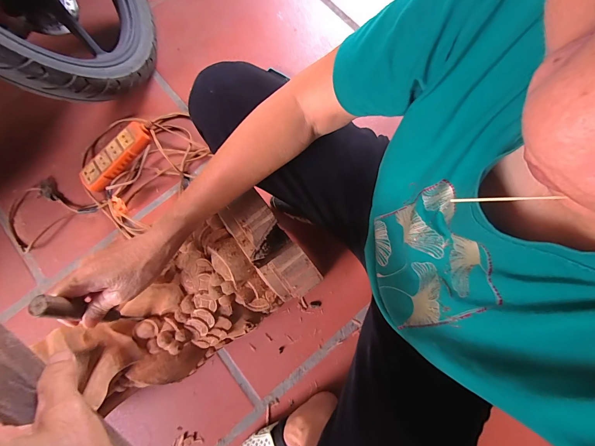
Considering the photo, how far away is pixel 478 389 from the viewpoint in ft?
0.658

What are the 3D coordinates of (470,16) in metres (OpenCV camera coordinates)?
(0.107, -0.128, 0.188)

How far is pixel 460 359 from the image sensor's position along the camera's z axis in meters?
0.228

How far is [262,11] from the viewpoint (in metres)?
0.872

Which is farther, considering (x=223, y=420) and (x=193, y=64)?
(x=193, y=64)

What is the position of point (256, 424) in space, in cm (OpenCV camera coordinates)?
(-8.4, 41.4, 62.3)

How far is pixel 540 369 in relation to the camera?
173mm

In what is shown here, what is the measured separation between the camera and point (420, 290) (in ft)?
1.037

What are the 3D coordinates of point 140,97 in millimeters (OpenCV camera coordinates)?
(-415, -331, 803)

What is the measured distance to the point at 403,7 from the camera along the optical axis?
0.222 m

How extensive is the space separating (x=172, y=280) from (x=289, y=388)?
14.14 inches

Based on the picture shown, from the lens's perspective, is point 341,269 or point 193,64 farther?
point 193,64

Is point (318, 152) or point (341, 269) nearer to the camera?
point (318, 152)

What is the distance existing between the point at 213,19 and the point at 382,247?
2.788ft

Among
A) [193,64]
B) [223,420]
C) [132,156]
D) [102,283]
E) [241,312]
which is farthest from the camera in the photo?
[193,64]

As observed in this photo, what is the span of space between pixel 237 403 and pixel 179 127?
2.181 feet

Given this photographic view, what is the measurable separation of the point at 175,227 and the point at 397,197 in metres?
0.244

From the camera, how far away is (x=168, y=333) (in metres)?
0.438

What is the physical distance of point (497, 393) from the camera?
18.4 cm

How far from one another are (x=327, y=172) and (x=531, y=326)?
0.306 meters

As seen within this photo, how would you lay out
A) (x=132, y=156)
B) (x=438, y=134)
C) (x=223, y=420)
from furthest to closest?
(x=132, y=156)
(x=223, y=420)
(x=438, y=134)

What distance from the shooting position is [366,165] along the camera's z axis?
0.443m

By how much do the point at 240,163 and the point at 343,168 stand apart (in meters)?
0.169
